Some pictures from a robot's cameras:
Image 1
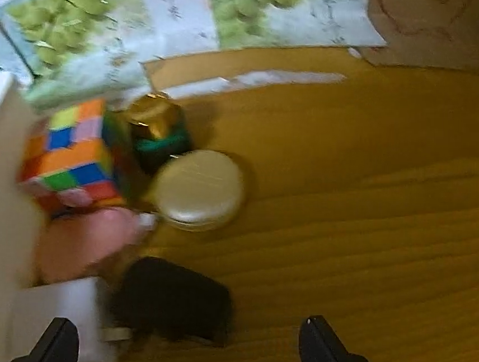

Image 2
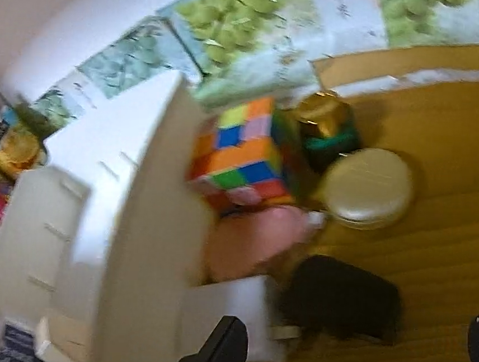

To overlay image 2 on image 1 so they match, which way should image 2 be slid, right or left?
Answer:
left
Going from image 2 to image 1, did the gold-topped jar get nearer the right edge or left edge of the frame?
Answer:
left edge
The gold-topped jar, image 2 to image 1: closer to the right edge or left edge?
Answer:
left edge
